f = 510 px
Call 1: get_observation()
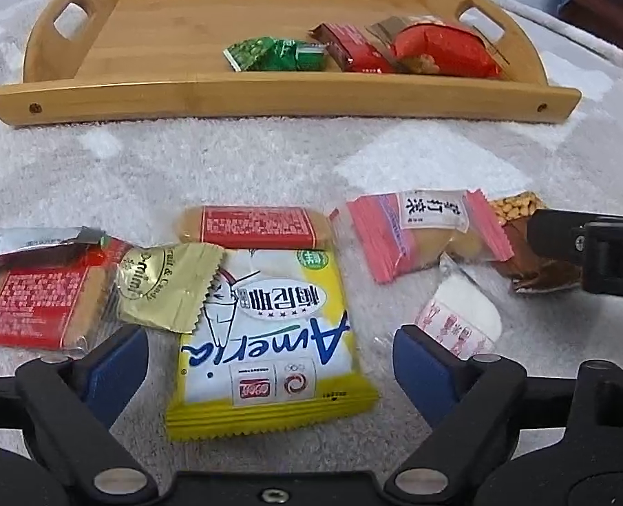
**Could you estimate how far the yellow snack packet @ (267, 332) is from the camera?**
About 18.3 centimeters

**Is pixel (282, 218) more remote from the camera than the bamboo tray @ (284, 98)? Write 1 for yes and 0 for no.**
0

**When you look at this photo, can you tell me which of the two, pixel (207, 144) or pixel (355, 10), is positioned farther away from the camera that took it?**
Pixel (355, 10)

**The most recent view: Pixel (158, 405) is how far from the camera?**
About 17.2 centimeters

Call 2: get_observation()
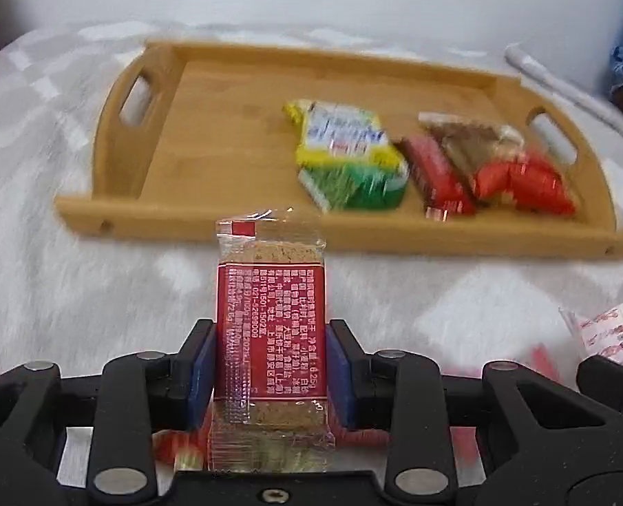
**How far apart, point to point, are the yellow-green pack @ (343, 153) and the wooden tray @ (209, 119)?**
About 11.4 centimeters

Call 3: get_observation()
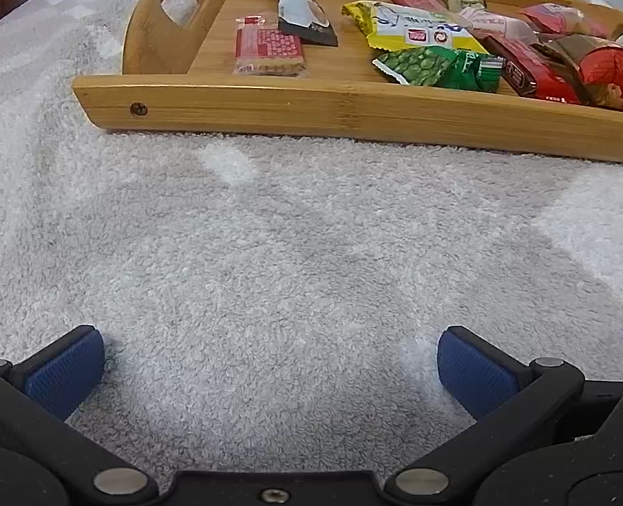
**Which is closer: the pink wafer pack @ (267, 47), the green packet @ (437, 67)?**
The green packet

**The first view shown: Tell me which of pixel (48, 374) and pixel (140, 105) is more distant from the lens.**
Pixel (140, 105)

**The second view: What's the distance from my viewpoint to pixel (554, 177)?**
About 32.1 centimeters

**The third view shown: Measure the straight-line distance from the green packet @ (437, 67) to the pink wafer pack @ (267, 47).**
About 9.3 centimeters

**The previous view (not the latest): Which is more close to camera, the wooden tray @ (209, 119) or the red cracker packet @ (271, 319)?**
The red cracker packet

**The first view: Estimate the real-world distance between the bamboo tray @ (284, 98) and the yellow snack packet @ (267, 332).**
About 15.3 centimeters

